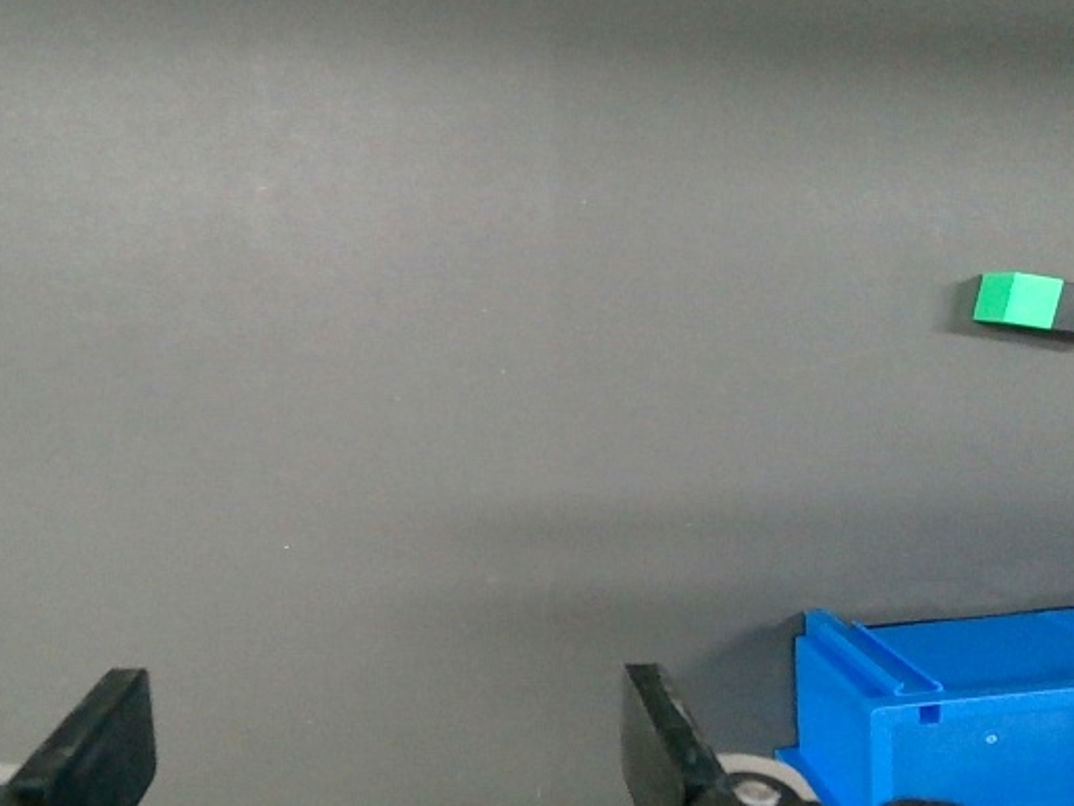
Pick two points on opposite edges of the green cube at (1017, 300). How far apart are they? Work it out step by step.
Actual size ≈ 3.6 cm
Edges: (1015, 324), (1021, 272)
Size in the image = √((1021 − 1015)² + (324 − 272)²) = 52 px
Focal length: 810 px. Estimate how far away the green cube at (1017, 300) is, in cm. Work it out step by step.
Depth = focal length × actual size / size in the image = 810 × 3.6 / 52 = 56.1 cm
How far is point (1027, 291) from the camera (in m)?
0.56
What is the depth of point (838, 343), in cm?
59.7
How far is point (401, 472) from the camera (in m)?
0.61
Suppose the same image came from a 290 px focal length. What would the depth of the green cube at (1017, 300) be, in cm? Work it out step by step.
Depth = focal length × actual size / size in the image = 290 × 3.6 / 52 = 20.1 cm
